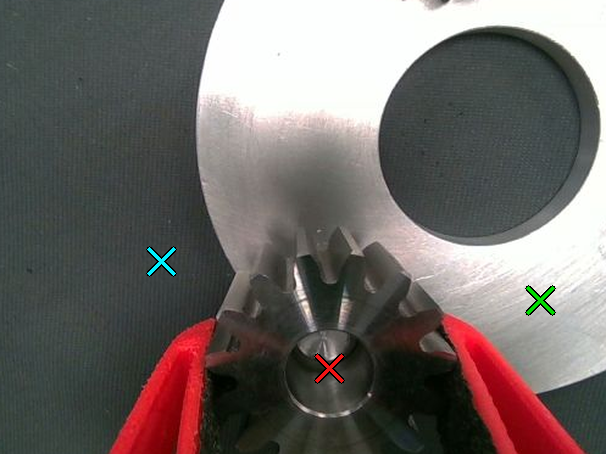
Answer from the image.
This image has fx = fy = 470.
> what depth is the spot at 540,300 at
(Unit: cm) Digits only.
12.1
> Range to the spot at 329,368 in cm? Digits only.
8.5
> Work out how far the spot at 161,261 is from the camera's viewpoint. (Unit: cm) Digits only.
12.6
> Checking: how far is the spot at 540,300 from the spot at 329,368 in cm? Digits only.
6.6
